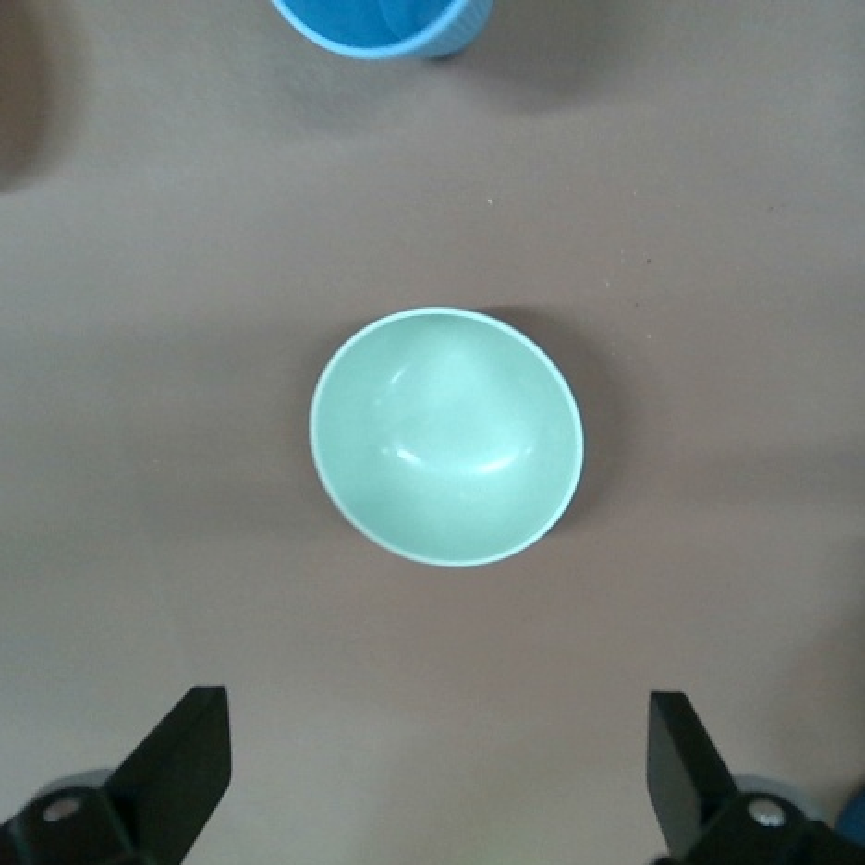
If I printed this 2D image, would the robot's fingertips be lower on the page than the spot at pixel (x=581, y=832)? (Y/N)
N.
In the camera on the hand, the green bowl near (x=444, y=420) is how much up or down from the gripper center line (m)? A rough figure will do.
0.05 m up.
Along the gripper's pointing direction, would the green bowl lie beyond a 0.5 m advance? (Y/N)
N.
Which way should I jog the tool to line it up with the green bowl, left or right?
Left.
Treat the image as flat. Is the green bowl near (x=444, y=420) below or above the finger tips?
Above.
